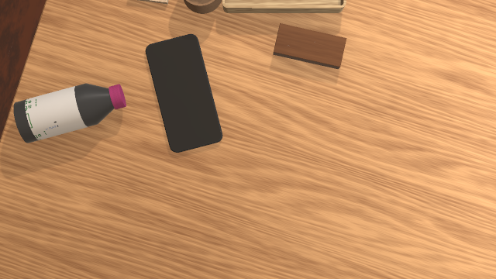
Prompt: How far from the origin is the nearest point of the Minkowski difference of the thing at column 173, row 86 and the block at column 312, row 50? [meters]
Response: about 0.089 m

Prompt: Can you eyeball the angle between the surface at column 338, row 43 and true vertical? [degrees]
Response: about 90 deg

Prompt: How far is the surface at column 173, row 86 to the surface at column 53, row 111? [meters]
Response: about 0.154 m

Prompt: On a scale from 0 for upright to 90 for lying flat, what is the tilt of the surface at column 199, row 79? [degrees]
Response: about 90 deg

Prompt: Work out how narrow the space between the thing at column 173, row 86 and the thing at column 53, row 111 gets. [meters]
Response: about 0.040 m

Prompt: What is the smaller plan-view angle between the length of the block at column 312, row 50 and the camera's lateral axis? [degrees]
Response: about 13 deg

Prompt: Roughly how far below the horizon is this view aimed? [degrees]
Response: about 88 deg

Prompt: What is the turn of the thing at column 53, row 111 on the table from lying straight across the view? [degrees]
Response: about 15 deg

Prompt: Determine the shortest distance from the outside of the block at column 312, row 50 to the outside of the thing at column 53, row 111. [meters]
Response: about 0.199 m

